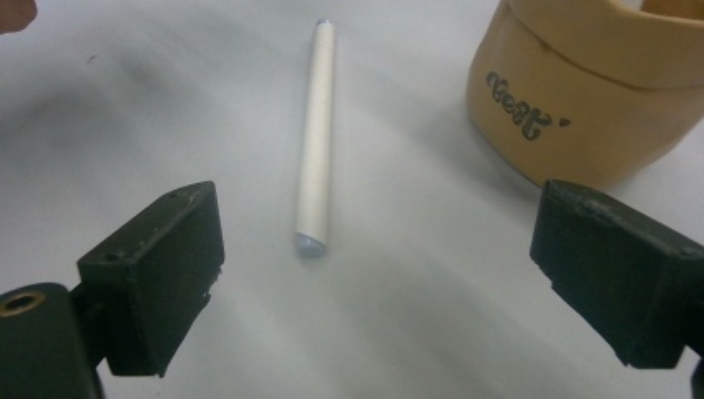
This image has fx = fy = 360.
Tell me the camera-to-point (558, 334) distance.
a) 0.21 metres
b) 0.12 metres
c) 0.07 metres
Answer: b) 0.12 metres
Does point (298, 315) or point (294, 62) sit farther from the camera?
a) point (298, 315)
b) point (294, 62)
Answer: b) point (294, 62)
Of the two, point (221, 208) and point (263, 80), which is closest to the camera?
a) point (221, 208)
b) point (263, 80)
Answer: a) point (221, 208)
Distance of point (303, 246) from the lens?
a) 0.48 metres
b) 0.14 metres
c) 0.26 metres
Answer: b) 0.14 metres
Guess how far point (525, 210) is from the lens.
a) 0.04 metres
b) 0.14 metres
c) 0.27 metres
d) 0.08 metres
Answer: b) 0.14 metres
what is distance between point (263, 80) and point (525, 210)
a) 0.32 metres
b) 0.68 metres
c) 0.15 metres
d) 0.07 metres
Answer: c) 0.15 metres
